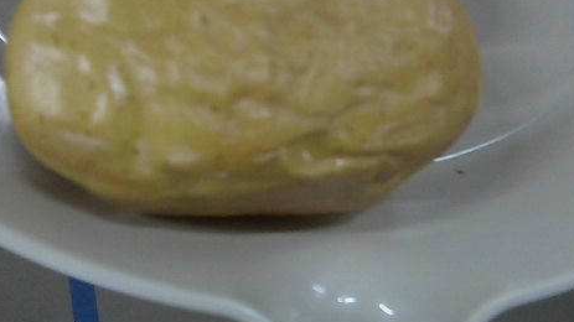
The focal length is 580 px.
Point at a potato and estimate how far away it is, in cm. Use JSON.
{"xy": [241, 65], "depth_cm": 9.9}
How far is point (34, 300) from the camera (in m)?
0.23
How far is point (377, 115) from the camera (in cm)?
10.6
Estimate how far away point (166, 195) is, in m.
0.10
